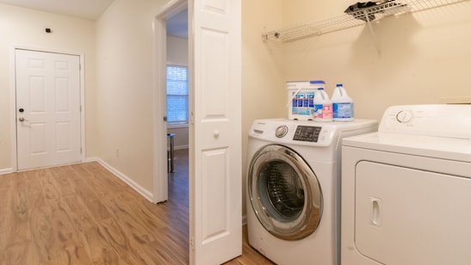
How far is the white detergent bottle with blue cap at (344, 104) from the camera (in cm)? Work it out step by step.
Opposite edges: (340, 83), (344, 121)
Real size ~ 25.5 cm
Apparent size = sqrt((344 - 340)**2 + (121 - 83)**2) = 38 px
Focal length ~ 240 px
Distance = focal length * real size / apparent size = 240 * 25.5 / 38 = 161.1 cm
